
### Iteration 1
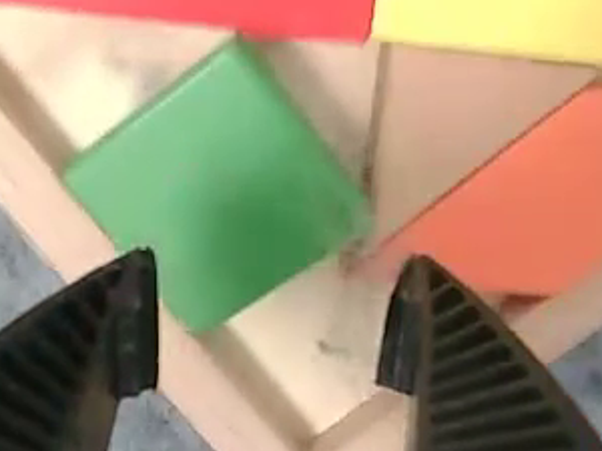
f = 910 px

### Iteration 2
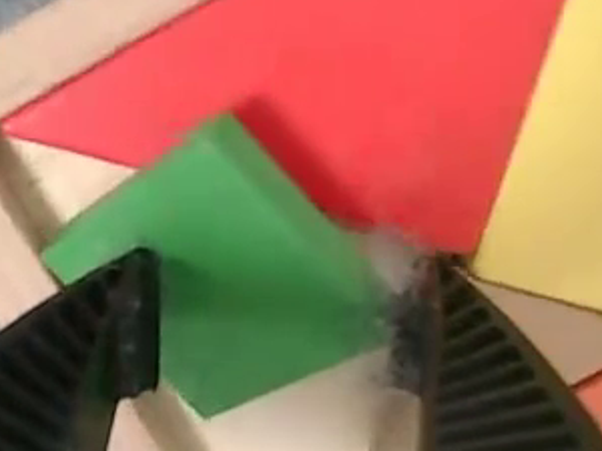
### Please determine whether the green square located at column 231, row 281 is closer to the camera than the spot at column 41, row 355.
Nope

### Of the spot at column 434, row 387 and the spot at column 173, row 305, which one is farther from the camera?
The spot at column 173, row 305

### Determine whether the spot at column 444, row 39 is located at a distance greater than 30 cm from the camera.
Nope

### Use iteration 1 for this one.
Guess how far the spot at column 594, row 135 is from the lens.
15 cm

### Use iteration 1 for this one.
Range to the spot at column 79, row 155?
14 cm


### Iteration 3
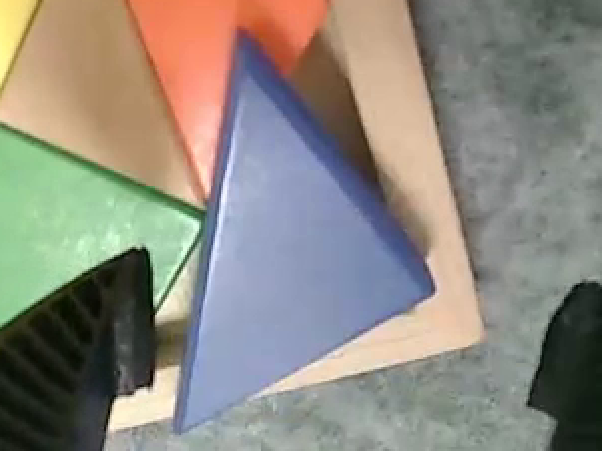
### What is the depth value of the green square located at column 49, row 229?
14 cm

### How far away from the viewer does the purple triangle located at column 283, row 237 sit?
13 cm

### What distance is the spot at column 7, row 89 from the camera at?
13 cm

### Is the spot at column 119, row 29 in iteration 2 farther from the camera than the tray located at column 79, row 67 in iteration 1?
Nope

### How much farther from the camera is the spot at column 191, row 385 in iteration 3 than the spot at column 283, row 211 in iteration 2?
2 cm

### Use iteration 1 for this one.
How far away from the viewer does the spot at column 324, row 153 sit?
14 cm

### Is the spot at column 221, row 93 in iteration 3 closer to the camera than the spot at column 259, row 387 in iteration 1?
Yep

